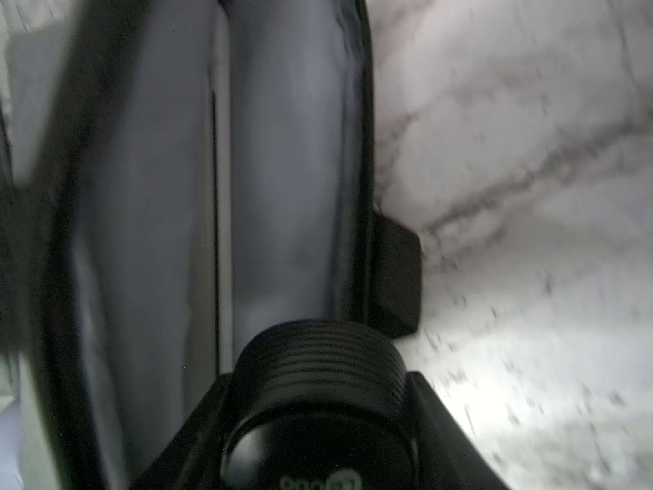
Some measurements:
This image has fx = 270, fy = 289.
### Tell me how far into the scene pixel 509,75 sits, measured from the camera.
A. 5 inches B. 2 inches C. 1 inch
A.

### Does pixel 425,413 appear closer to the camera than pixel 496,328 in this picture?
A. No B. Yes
B.

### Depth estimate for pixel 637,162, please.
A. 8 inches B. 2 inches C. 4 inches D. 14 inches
C.

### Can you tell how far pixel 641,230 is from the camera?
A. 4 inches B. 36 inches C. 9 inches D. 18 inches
A.

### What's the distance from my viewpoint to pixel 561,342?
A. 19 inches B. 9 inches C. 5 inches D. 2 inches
C.

